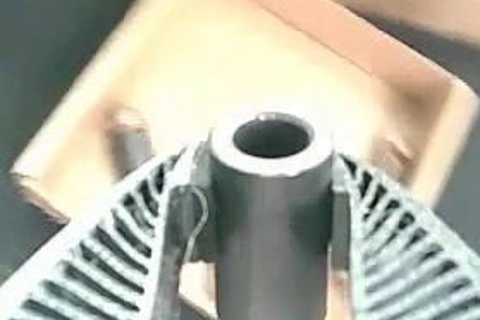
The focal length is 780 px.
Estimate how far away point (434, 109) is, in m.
0.392
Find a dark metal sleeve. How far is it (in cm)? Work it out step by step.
Location: (257, 295)
Endpoints: (217, 229), (331, 229)
Size in pixels = 331 - 217 = 114 px
Physical size ≈ 1.8 cm
Distance from the camera = focal length · physical size / size in pixels = 780 · 1.8 / 114 = 12.3 cm
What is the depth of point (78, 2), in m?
0.410
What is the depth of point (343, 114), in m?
0.405
